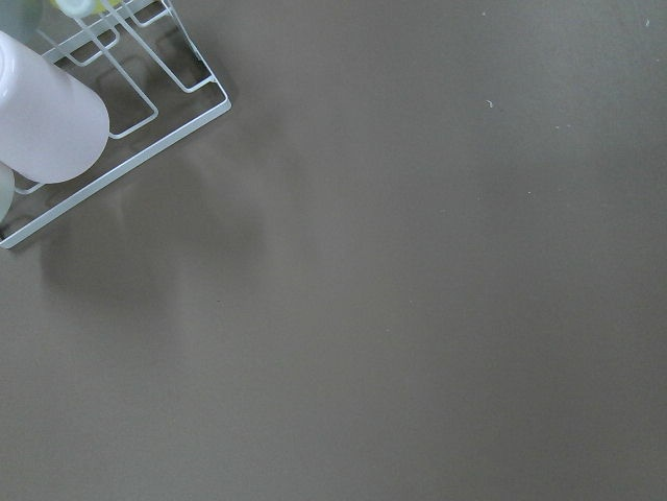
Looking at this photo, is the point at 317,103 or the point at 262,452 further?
the point at 317,103

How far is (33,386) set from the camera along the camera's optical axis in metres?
0.39

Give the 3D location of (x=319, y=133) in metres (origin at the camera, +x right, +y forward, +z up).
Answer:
(-0.013, 0.419, 0.104)

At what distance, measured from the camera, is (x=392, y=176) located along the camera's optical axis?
412 millimetres

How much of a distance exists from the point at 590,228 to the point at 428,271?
0.14m

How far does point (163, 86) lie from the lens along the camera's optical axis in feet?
1.40

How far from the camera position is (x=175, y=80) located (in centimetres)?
39.7

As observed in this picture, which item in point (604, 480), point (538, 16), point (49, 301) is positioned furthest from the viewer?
point (538, 16)

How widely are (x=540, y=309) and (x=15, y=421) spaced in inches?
17.07

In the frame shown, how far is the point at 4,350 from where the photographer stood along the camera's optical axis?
1.305 feet

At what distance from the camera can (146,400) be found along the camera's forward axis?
38.9 cm

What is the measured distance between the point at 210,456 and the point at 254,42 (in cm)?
35.3

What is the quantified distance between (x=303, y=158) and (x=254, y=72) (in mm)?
91

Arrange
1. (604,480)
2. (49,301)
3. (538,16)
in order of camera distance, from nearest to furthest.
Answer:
(604,480)
(49,301)
(538,16)

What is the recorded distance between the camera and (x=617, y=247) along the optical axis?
0.40m

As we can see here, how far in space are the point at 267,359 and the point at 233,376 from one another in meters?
0.03

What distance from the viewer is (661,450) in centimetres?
37.4

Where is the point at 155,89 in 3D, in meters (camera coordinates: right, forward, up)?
(-0.157, 0.427, 0.145)

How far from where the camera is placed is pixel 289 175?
41.4 cm

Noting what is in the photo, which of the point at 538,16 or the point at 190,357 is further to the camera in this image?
the point at 538,16

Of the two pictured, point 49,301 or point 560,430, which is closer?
point 560,430

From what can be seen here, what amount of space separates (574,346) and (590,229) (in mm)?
97

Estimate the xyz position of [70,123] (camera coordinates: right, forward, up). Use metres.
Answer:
(-0.167, 0.306, 0.082)
